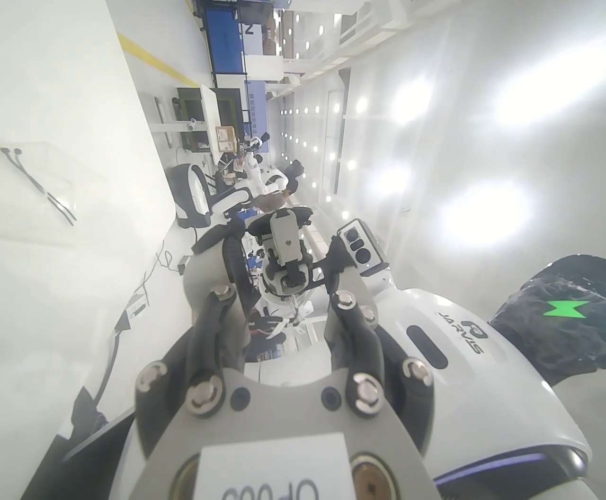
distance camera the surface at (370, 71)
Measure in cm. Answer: Estimated at 475.9 centimeters.
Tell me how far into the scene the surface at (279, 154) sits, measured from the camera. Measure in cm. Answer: 650.8 centimeters from the camera.
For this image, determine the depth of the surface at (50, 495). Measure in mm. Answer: Around 388 millimeters.
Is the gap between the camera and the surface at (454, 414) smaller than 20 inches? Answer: Yes.
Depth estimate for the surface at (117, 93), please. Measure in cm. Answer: Its depth is about 42.0 centimeters.
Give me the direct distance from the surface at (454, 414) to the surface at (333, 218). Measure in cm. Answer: ~632.1 centimeters
